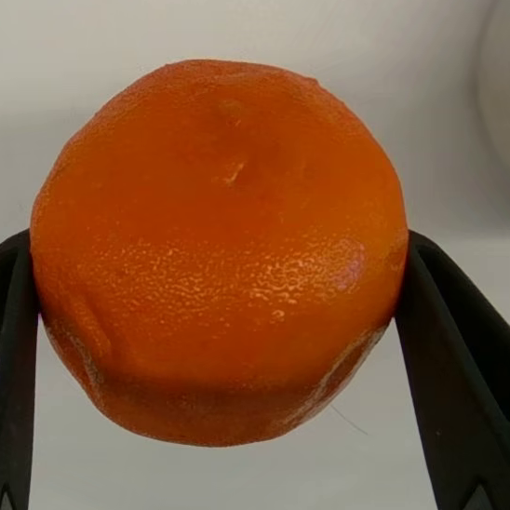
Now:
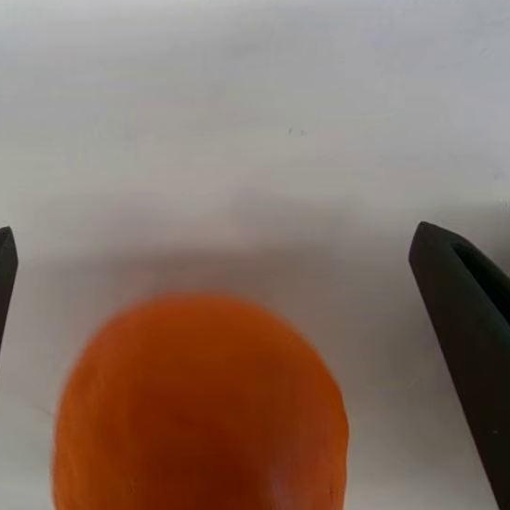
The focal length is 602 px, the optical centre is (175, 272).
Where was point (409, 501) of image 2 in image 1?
[430, 220]
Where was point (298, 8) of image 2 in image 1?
out of view
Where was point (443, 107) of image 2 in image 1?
out of view
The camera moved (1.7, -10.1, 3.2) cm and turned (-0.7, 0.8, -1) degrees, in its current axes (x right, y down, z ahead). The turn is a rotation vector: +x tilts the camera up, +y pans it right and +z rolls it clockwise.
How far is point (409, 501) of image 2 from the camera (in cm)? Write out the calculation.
In image 1: (430, 220)
Lens distortion: small
Corrected for the turn = (430, 220) rotated by (0.7, -0.8, 1) degrees = (421, 217)
Shift in y = 217 - 501 = -284 px
Pixels from centre = 217 - 272 = -55 px
Depth = (focal length * move down - pixels from centre * move ahead) / shift = (602 * (-10.1) - (-55) * 3.2) / (-284) = (-6080.2 - (-176)) / (-284) = -5904.2 / (-284) = 20.8 cm
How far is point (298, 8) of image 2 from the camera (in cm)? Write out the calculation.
In image 1: out of view, so can't triangulate
Depth by eye: about 15.5 cm
